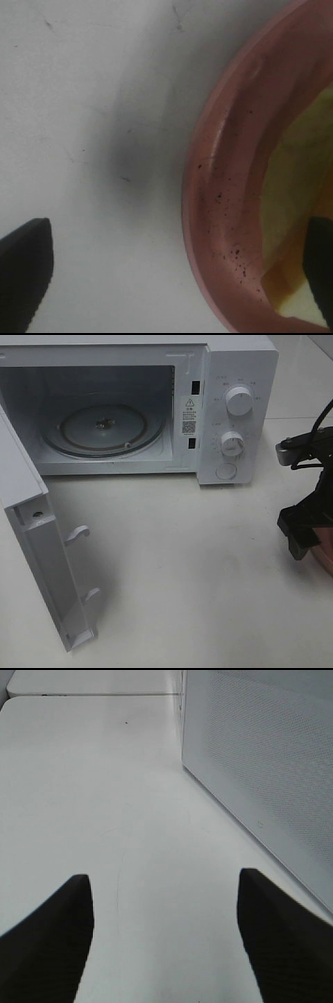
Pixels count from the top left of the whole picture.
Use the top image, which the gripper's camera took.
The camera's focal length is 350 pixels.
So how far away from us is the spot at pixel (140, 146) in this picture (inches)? 7.0in
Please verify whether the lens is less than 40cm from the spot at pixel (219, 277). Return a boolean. True
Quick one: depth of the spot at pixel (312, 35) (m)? 0.157m
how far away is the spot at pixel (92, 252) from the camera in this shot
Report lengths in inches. 7.6in
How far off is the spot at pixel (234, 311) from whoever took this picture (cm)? 18.7cm
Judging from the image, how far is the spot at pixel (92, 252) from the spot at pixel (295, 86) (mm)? 136mm
